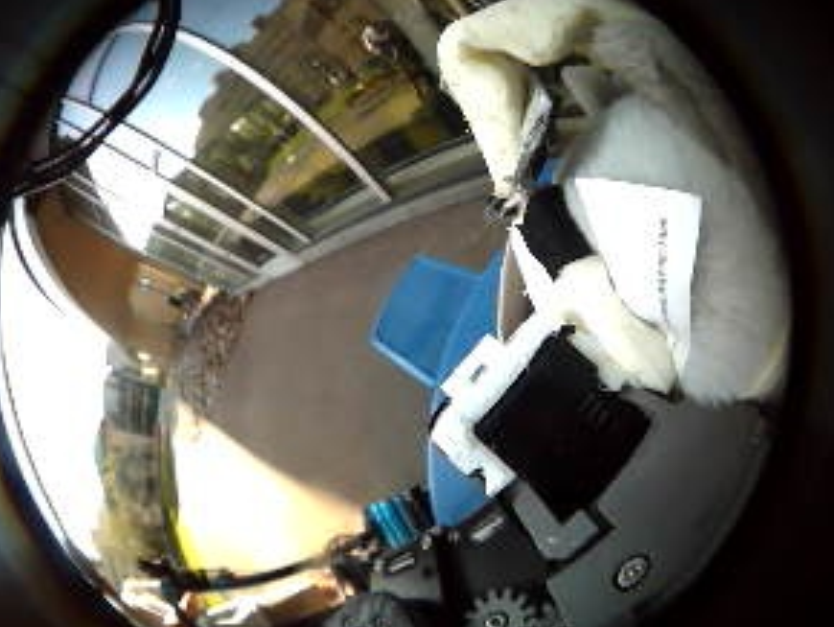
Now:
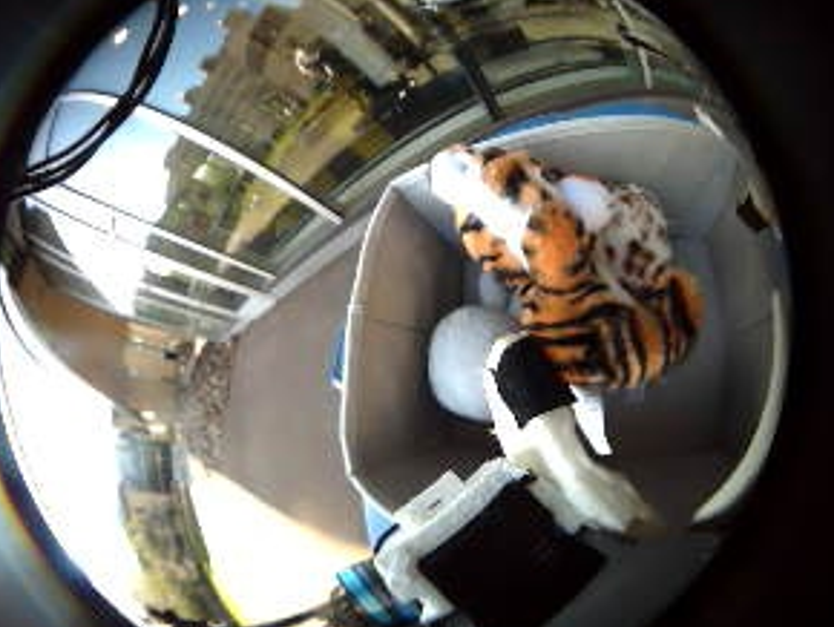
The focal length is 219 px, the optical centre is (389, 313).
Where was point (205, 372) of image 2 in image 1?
[212, 322]
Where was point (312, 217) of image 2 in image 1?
[359, 189]
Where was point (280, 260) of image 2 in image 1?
[318, 224]
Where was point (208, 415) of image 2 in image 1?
[209, 365]
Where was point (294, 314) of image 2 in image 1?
[321, 280]
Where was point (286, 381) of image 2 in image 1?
[302, 341]
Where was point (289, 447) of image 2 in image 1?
[294, 404]
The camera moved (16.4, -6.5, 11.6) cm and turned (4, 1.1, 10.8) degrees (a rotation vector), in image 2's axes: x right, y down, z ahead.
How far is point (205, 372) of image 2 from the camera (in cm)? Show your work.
In image 1: (212, 322)
Lens distortion: too large to triangulate
Depth: about 400.1 cm
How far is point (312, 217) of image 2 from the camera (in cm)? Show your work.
In image 1: (359, 189)
Lens distortion: too large to triangulate
Depth: about 162.4 cm
